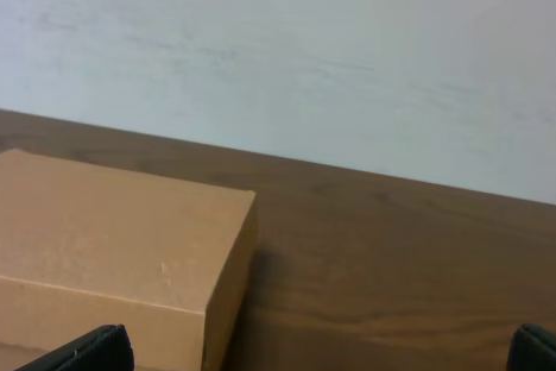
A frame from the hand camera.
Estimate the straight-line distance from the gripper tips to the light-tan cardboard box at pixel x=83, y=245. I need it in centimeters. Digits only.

18.1

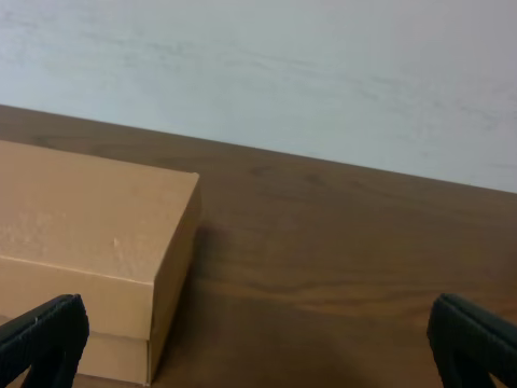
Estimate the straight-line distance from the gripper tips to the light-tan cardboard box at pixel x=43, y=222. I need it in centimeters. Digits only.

18.1

